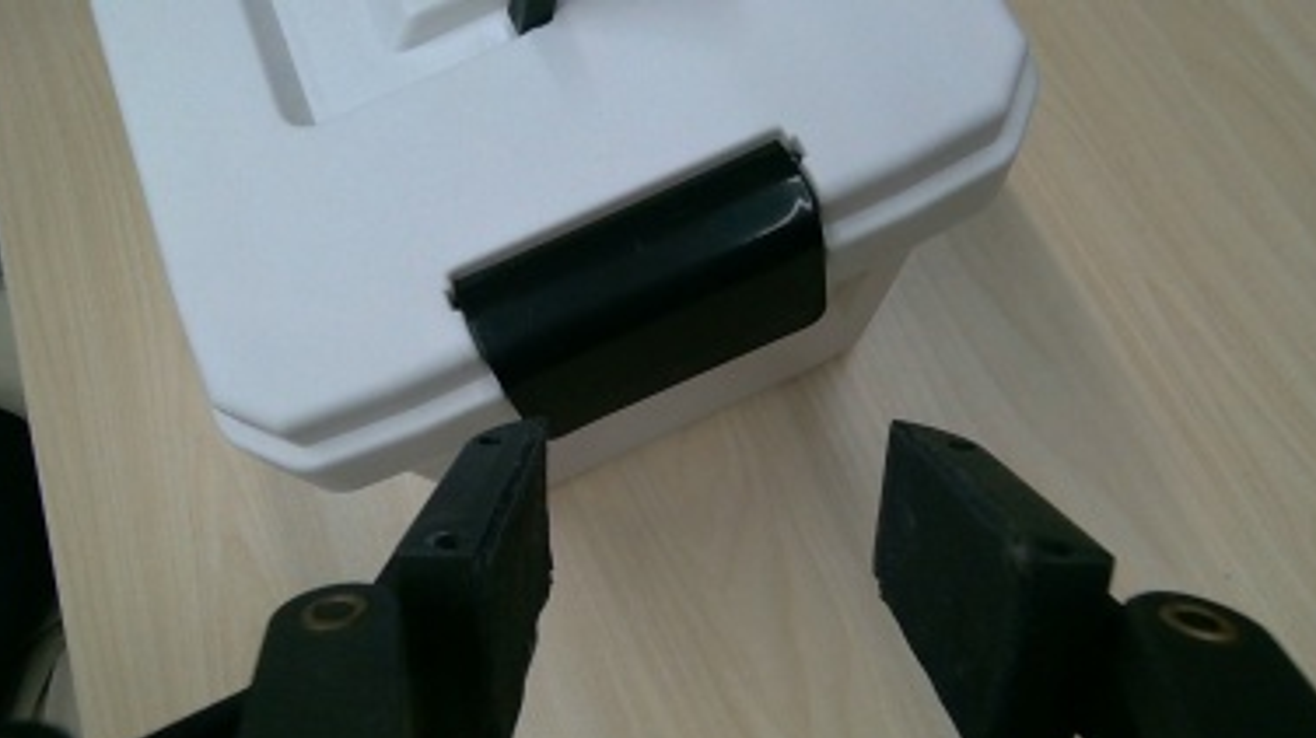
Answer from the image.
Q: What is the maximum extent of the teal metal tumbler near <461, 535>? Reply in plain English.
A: This photo doesn't show any teal metal tumbler.
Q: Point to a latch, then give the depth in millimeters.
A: <652, 295>, 140 mm
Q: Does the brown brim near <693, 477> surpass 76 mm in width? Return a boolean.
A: I'd need a view that shows the brown brim, and this one doesn't.
